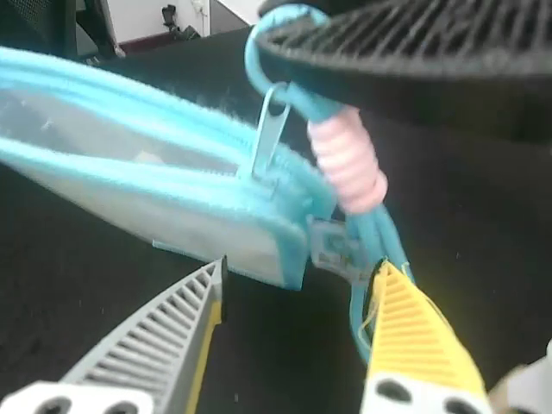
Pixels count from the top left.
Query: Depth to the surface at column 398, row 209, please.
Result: 14.9 inches
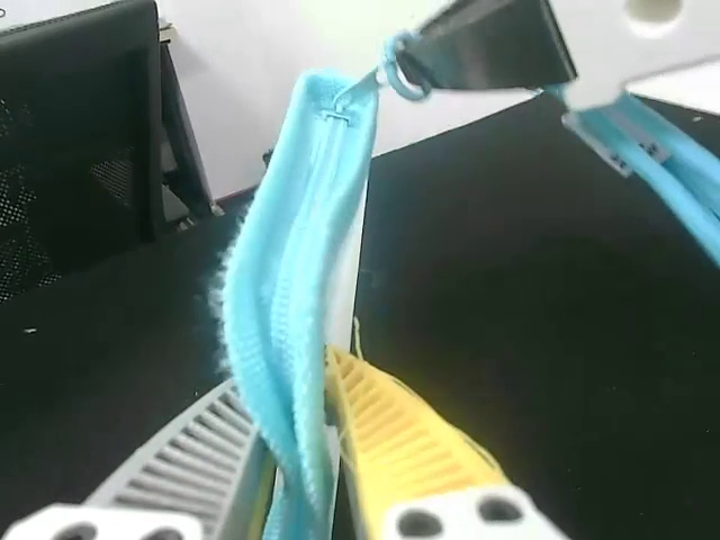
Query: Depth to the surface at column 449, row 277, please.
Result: 16.3 inches
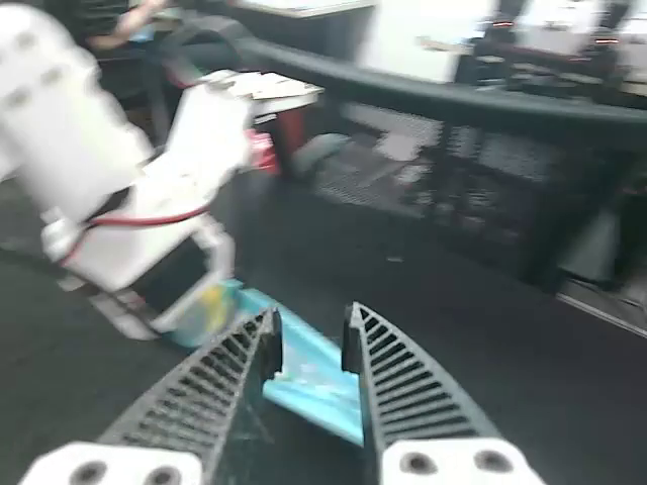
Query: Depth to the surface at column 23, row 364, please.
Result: 15.6 inches
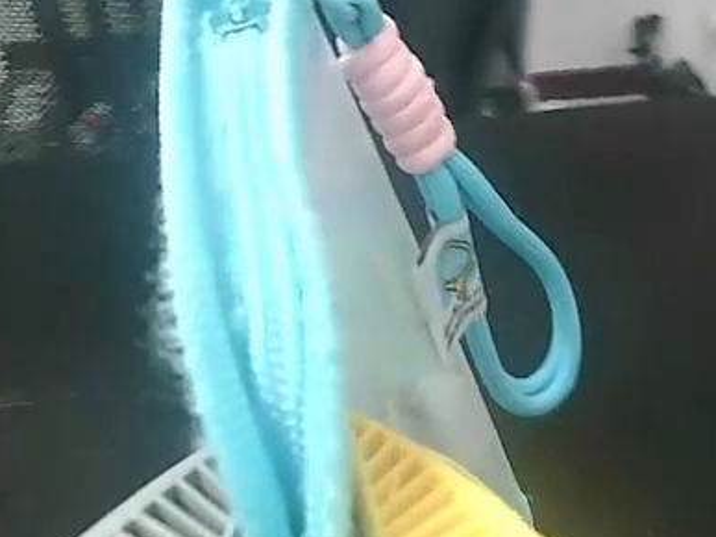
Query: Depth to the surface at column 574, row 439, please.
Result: 13.2 inches
